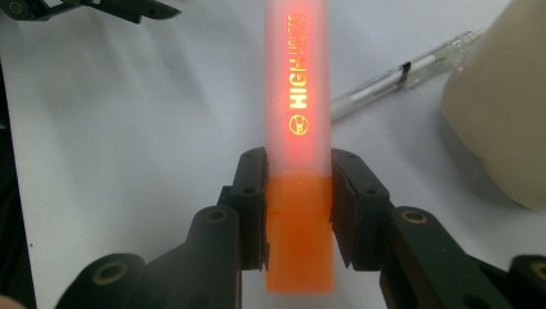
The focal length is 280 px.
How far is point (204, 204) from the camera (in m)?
0.161
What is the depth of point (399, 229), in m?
0.061
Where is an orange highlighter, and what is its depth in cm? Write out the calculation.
Position in the image: (299, 193)
Opposite edges: (265, 146), (330, 146)
Size in the image = 330 - 265 = 65 px
Physical size ≈ 2.0 cm
Depth = focal length × physical size / size in the image = 280 × 2.0 / 65 = 8.6 cm
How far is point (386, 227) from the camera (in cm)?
6.6
